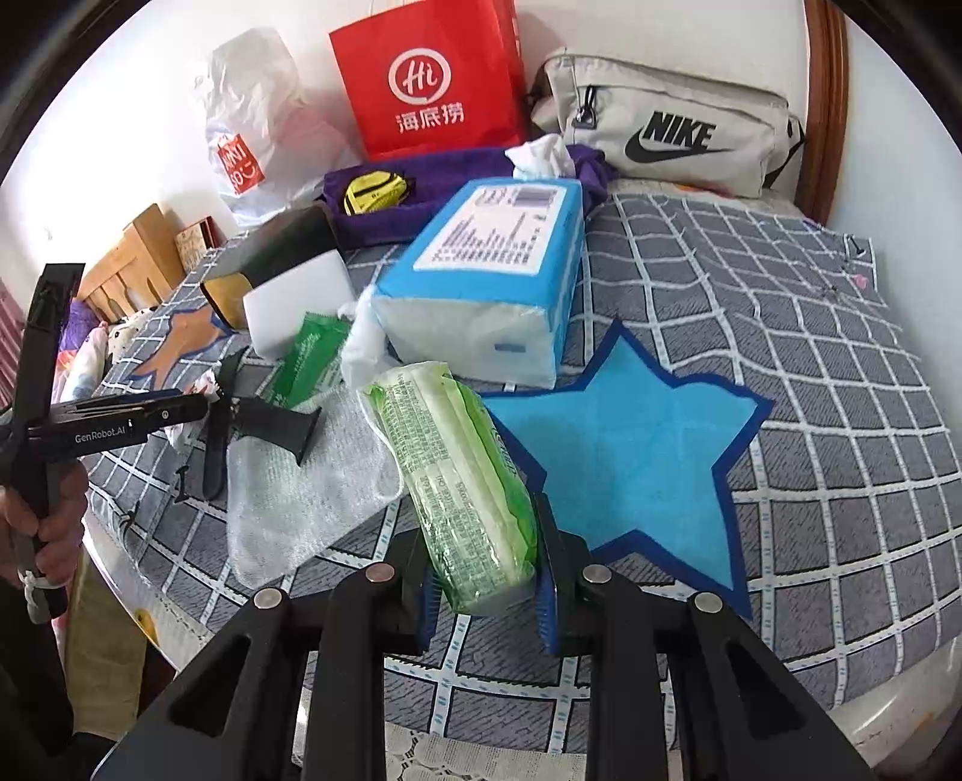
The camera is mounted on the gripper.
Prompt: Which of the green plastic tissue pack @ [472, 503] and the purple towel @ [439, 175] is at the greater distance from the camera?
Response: the purple towel

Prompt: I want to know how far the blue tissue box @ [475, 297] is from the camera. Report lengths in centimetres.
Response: approx. 16 cm

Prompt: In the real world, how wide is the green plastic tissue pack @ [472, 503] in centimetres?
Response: approx. 3 cm

